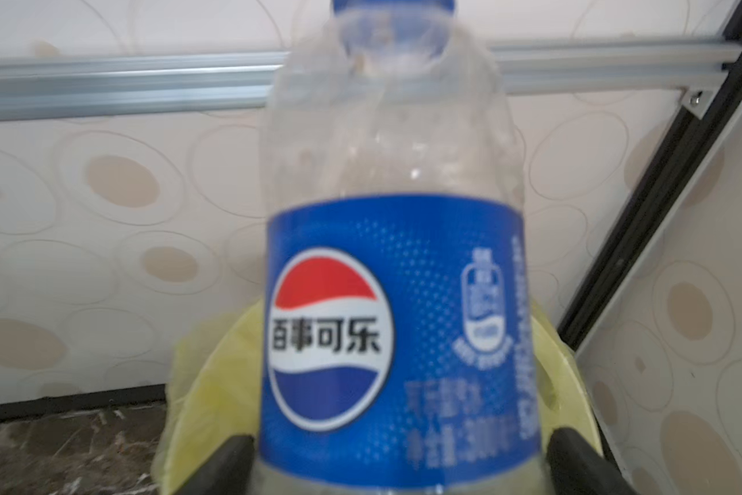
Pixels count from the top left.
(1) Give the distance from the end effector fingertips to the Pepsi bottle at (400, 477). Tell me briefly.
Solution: The straight-line distance between the gripper tips and the Pepsi bottle at (400, 477) is 3 centimeters.
